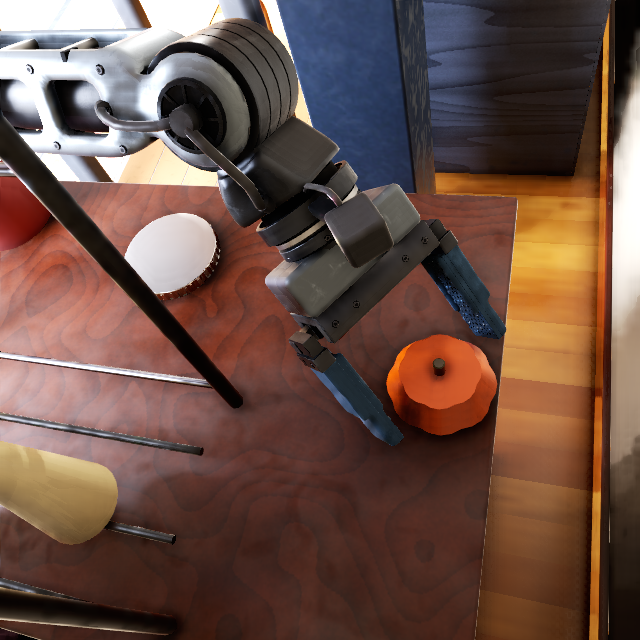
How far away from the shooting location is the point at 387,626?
0.382 metres

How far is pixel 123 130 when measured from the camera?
336mm

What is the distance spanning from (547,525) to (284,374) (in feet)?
2.563

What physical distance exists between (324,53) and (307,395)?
0.580 m

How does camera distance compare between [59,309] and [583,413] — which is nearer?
[59,309]

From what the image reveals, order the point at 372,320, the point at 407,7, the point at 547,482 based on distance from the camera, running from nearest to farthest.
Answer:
1. the point at 372,320
2. the point at 407,7
3. the point at 547,482

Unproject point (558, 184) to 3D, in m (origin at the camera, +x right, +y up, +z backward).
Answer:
(0.550, 0.312, -1.401)

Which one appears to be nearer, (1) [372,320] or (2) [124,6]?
(1) [372,320]

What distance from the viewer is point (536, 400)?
1.169 meters

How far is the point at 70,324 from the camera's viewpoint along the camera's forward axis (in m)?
0.555

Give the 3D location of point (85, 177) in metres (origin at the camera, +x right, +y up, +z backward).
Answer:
(-0.527, 0.320, -1.365)

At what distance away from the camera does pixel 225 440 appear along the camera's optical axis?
467mm

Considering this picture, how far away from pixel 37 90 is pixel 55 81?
0.51 inches

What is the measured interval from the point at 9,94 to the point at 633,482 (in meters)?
0.857

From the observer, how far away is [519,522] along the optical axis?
1.071 metres

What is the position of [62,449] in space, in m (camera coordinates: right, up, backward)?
(-0.209, -0.105, -0.493)

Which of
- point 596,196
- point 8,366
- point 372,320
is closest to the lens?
point 372,320

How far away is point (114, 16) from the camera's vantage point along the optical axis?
83.69 inches

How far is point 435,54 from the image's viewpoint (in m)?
1.200

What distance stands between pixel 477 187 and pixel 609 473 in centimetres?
72.8

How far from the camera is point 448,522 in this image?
404 millimetres

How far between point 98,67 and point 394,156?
2.390 ft

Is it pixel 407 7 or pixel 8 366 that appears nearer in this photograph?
pixel 8 366
